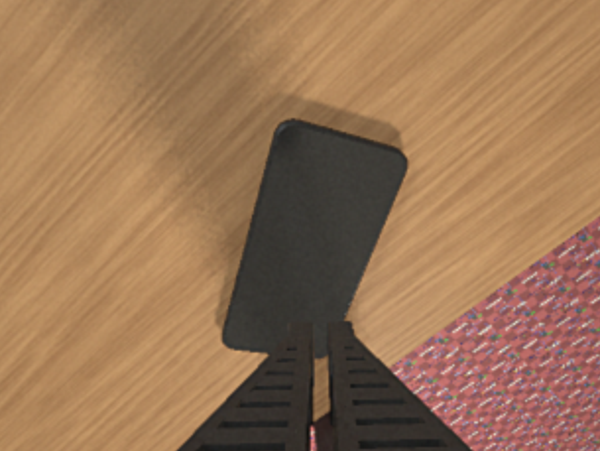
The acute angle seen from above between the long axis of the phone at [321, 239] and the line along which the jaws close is 72 degrees.
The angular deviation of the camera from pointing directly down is 29 degrees.
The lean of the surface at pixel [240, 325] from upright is 90 degrees.
